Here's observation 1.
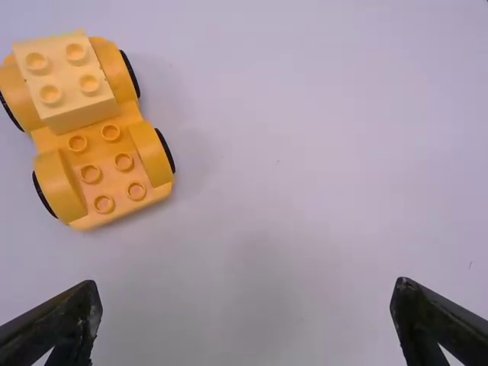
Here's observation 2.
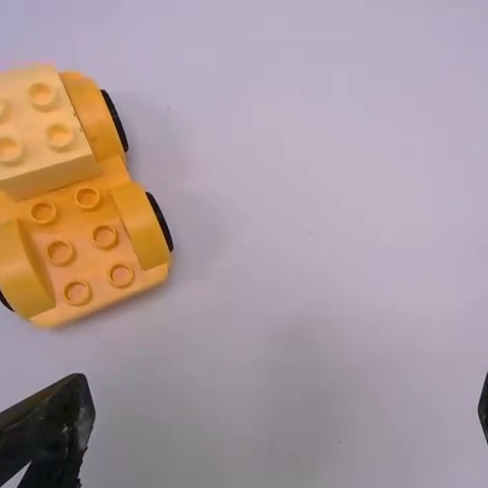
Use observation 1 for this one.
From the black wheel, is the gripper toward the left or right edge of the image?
right
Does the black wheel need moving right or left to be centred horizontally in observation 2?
right
